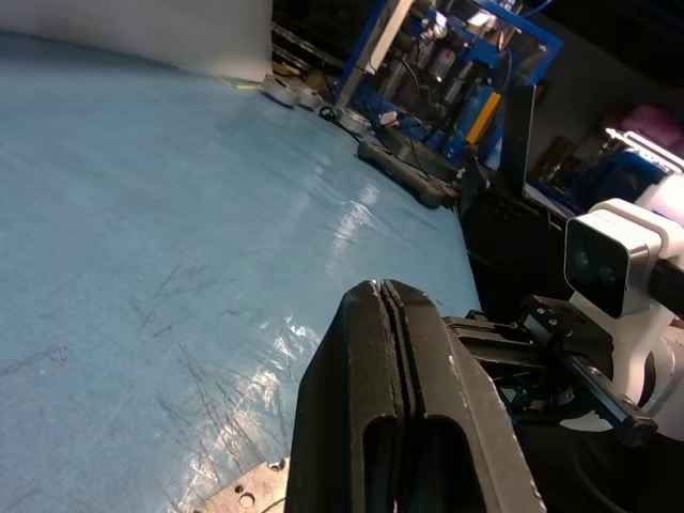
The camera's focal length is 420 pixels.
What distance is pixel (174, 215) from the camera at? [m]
Somewhere near 0.336 m.

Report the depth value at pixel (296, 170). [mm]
I'd estimate 589 mm.

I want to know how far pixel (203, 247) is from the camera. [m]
It's 0.319 m away.

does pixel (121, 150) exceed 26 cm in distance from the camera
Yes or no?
yes

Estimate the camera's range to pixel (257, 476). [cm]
I'd estimate 19.0 cm.

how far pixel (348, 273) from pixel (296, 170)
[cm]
23.5 cm

